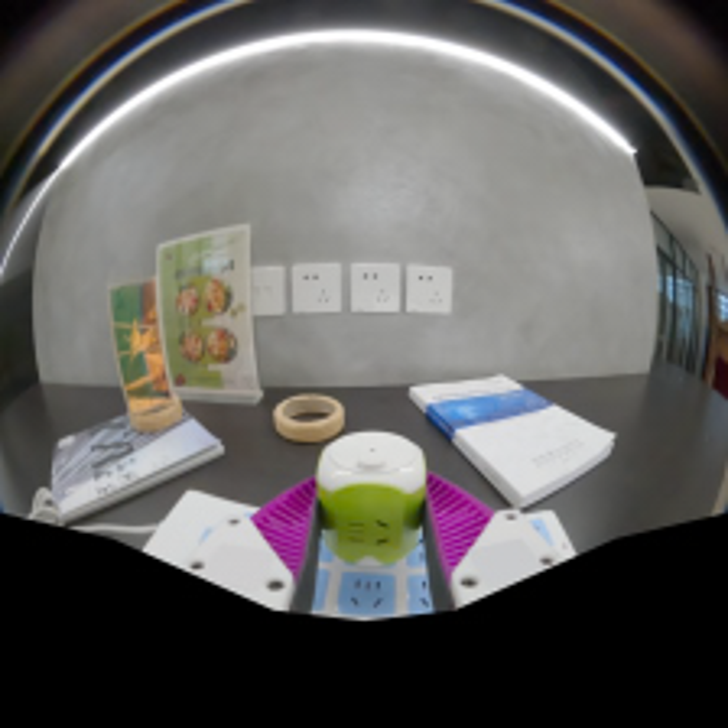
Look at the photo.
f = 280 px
Question: Would you say point (x=346, y=251) or point (x=476, y=430) is farther from the camera?
Answer: Point (x=346, y=251) lies farther out.

Question: What is the depth value of point (x=524, y=459)?
Answer: Roughly 278 mm.

Question: Estimate the distance from the camera to point (x=453, y=307).
Answer: I'd estimate 521 mm.

Question: Let me know the depth of point (x=466, y=427).
Answer: 358 mm.

